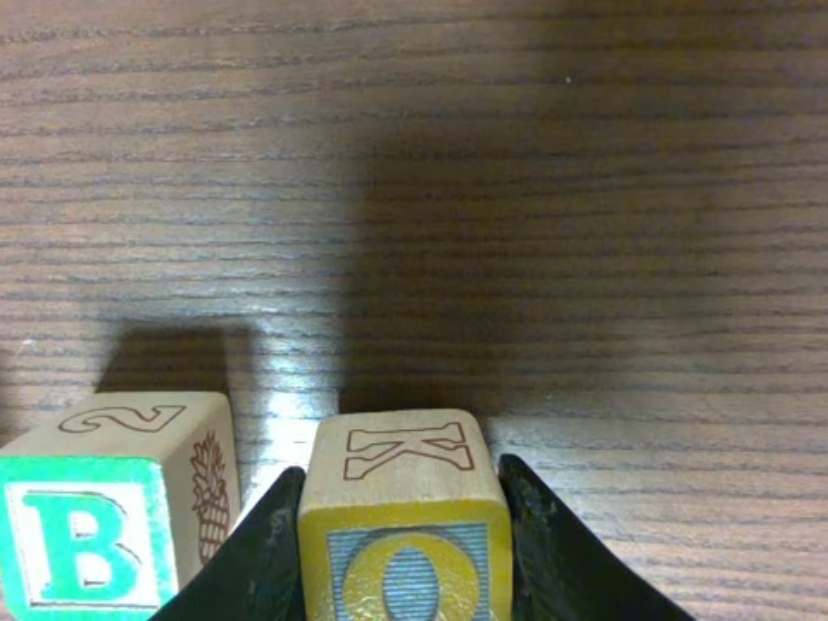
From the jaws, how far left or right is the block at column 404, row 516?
Right: 0.1 in.
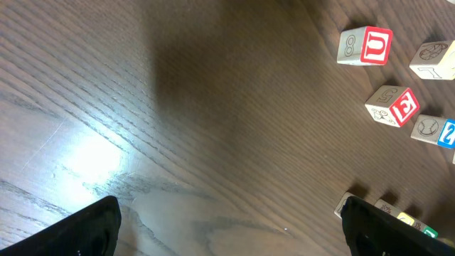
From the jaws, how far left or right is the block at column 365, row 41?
Right: 4.7 in.
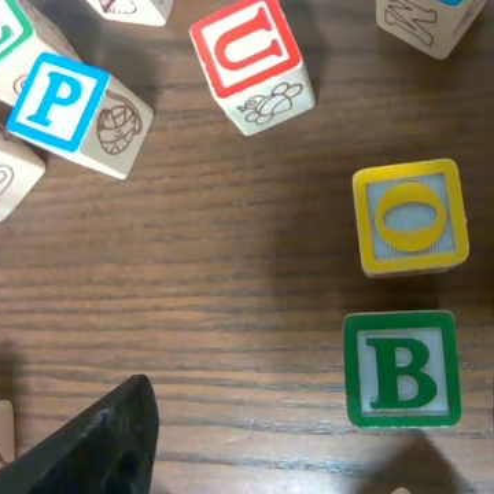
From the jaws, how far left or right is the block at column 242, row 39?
Left: 0.9 in.
